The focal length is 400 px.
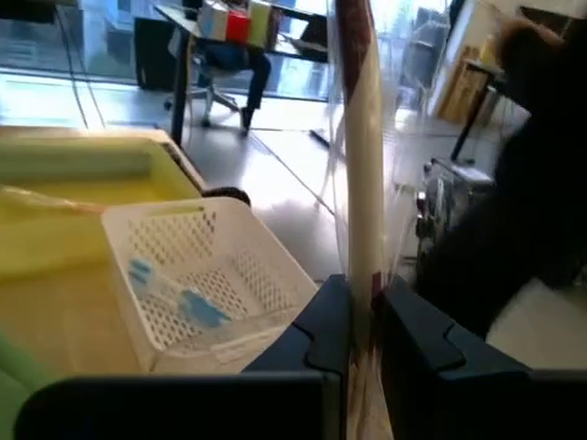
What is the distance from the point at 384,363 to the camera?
0.084 meters

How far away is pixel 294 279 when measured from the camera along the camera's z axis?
37.5cm

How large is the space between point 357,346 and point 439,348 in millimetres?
27

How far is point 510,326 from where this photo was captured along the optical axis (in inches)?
73.96

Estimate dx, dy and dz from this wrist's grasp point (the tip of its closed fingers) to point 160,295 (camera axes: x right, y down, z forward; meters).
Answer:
(-0.149, 0.056, 0.292)

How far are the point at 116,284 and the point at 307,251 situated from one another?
1680mm

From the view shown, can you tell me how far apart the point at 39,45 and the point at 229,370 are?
138.24 inches

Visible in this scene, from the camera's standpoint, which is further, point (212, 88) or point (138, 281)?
point (212, 88)

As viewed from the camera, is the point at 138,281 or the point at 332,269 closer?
the point at 138,281

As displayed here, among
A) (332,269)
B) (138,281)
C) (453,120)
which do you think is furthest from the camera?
(453,120)

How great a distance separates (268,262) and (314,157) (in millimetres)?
2824

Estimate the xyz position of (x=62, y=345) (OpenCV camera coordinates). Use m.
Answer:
(-0.195, 0.107, 0.352)

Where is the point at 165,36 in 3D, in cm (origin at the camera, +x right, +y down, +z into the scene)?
(-96.9, -140.5, 309.1)

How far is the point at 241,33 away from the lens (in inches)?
84.33

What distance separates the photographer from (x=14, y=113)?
8.127ft

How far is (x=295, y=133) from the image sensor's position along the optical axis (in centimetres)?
352.1

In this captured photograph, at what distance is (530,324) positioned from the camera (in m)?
1.925

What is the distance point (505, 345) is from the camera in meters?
1.750

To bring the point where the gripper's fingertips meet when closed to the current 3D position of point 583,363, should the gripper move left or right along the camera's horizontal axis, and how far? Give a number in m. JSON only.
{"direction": "right", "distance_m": 1.363}

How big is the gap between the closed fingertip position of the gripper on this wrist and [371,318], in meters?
0.021

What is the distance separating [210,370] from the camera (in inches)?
11.25

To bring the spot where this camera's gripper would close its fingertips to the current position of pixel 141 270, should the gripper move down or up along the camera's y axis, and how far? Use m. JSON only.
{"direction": "down", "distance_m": 0.032}

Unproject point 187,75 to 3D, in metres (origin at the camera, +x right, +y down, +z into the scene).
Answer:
(-0.635, -0.877, 2.447)

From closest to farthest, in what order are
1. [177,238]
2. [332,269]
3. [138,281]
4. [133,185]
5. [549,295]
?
[138,281], [177,238], [133,185], [332,269], [549,295]

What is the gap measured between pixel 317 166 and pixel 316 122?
977 millimetres

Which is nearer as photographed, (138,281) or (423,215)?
(138,281)

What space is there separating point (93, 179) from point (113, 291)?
0.711 feet
